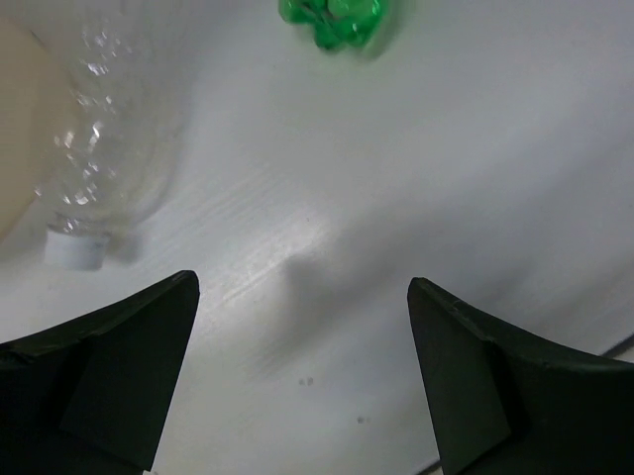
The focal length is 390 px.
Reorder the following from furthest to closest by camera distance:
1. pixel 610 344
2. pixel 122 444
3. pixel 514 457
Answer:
pixel 610 344
pixel 122 444
pixel 514 457

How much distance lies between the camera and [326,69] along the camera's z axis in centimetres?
24.4

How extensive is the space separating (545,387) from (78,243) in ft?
0.747

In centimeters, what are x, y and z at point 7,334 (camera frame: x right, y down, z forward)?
(-21.0, 6.4, 26.1)

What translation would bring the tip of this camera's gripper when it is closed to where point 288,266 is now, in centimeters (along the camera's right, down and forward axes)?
(-1.2, -0.1, 9.3)

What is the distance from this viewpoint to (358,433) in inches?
9.29

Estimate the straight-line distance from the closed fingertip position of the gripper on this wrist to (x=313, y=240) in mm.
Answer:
94

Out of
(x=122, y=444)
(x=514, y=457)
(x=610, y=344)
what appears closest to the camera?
(x=514, y=457)

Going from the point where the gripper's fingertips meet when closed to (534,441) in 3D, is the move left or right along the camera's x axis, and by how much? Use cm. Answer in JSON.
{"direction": "right", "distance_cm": 4.2}

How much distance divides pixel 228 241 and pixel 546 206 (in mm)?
194

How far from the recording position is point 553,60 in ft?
0.755

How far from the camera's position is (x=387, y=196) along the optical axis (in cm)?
23.8

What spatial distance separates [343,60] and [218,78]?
0.081 metres

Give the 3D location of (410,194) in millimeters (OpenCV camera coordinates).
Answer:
(57, -28, 237)

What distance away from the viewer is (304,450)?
239mm

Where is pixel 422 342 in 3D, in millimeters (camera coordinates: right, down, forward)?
(35, 34, 130)

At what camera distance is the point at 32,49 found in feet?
0.861

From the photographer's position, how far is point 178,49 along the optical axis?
0.835ft

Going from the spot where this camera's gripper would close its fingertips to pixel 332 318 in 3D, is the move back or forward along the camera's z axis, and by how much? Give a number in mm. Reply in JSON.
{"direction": "forward", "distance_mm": 90}

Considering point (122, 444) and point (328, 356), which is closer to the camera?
point (122, 444)

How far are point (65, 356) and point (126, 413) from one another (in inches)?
1.24

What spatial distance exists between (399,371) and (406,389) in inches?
0.45

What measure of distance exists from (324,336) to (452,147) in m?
0.139

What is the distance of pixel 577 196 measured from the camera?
0.743 ft

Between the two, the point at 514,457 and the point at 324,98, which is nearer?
the point at 514,457

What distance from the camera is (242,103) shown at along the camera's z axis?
249 mm

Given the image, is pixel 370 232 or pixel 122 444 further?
pixel 370 232
